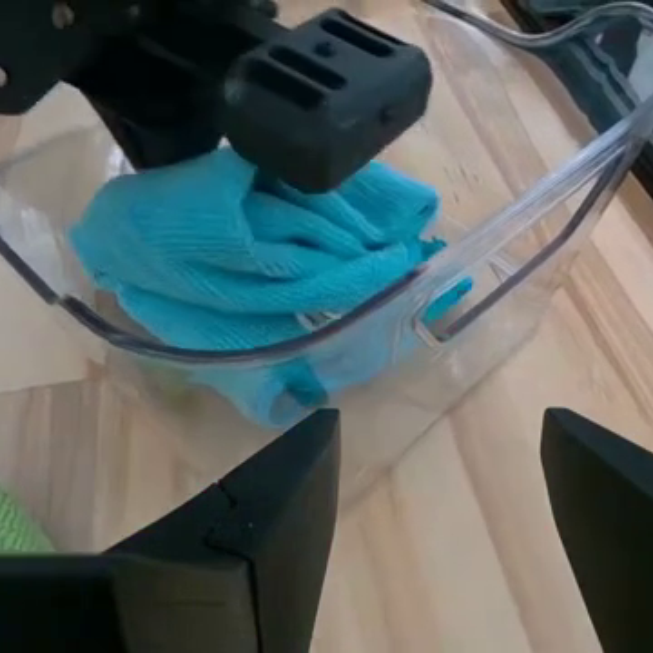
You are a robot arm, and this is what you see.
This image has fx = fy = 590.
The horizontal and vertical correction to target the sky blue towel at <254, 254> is 5 cm left and 2 cm up.
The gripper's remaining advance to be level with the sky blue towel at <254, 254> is 5 cm.
